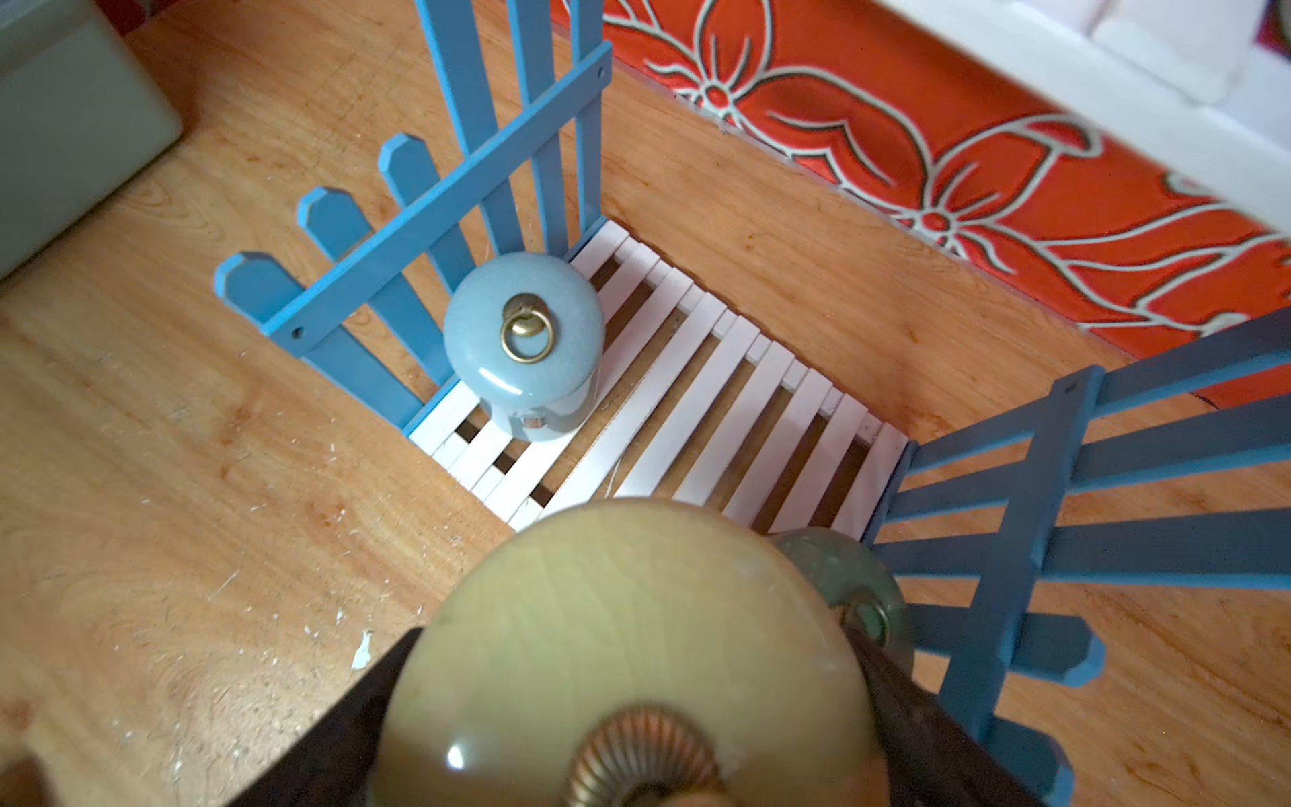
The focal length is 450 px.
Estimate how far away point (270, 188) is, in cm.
36.2
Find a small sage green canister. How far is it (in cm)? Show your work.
Location: (522, 323)
Opposite edges: (444, 333), (600, 358)
Size in pixels = √((600 - 444)² + (358 - 333)²) = 158 px
True size ≈ 7.6 cm
Depth = focal length · true size / size in pixels = 450 · 7.6 / 158 = 21.6 cm
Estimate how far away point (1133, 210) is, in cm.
33.4
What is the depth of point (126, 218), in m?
0.342
